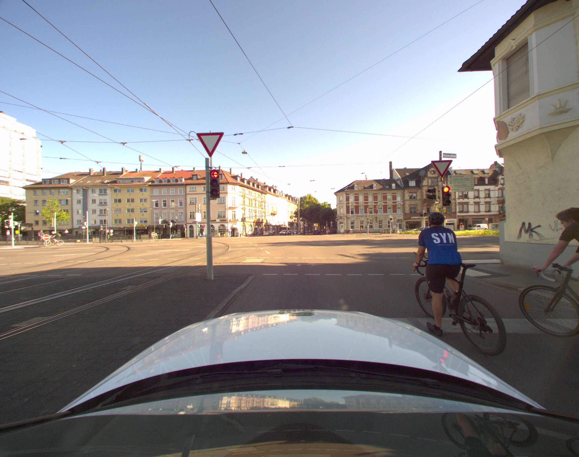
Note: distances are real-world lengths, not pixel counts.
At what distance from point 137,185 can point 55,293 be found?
212ft

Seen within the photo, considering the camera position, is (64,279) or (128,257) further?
(128,257)

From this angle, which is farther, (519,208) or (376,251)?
(376,251)

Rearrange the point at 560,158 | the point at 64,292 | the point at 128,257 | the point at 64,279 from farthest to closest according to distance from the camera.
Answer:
the point at 128,257 → the point at 64,279 → the point at 560,158 → the point at 64,292

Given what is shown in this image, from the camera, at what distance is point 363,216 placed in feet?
188

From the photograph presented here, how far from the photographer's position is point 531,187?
6.69 metres

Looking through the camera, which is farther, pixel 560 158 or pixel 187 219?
pixel 187 219

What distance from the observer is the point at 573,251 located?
9.25 feet

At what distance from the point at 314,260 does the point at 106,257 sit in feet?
39.2

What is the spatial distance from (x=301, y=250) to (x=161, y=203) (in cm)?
5794

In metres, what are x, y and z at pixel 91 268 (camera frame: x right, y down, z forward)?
(-8.15, 1.63, 8.76)

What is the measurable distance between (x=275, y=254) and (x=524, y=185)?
10.3 m

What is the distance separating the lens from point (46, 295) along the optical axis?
4987 mm

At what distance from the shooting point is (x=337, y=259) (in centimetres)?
1005

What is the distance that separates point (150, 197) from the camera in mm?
58443

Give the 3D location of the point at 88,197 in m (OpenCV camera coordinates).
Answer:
(-55.59, -8.00, 58.62)

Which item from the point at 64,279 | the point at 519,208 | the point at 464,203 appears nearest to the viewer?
the point at 64,279

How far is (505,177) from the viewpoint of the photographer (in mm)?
7485

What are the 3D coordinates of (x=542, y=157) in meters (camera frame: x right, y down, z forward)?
(7.24, -2.02, 6.31)

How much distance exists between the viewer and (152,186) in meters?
58.3

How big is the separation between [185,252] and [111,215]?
6117cm

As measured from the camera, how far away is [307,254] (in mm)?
12212

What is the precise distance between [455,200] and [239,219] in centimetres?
5772
